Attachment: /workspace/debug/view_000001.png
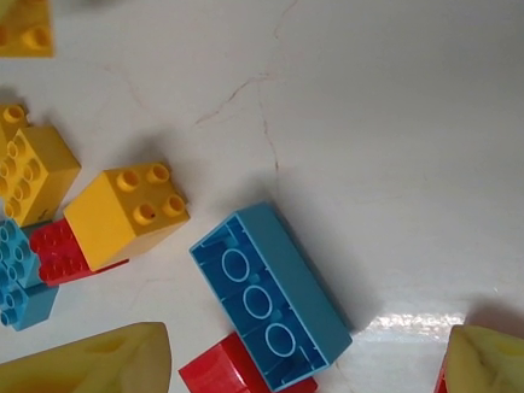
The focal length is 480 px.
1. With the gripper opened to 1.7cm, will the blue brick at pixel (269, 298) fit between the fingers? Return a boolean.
False
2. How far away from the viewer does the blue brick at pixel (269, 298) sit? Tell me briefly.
Roughly 17.2cm from the viewpoint.
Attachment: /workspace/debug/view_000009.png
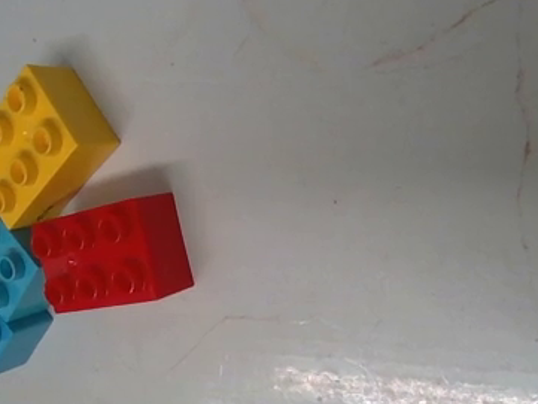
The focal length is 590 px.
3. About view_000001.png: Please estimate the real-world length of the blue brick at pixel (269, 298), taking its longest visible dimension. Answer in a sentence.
My estimate is 6.3cm.
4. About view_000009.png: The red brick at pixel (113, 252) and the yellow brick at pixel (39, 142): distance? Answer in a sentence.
It's about 4.3cm.
